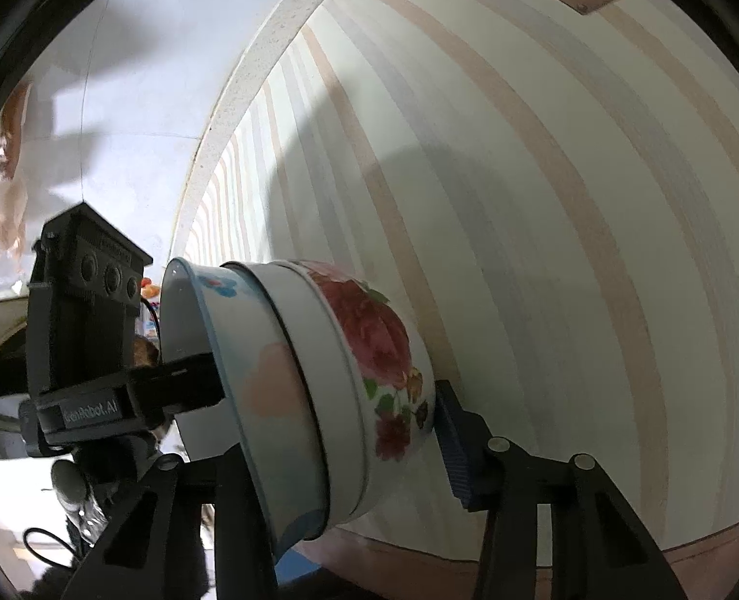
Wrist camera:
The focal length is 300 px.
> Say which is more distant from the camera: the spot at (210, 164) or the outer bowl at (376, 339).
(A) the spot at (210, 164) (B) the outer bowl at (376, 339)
A
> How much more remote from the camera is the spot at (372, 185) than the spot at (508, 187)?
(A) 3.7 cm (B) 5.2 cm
B
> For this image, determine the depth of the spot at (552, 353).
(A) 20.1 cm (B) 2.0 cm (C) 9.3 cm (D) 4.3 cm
C
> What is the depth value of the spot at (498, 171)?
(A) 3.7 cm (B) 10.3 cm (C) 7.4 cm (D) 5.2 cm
B
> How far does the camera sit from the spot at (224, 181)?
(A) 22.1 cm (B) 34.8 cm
B
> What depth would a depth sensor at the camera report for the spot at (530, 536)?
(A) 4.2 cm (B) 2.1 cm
A
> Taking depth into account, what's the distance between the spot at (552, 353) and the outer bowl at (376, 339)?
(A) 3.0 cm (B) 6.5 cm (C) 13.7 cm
B
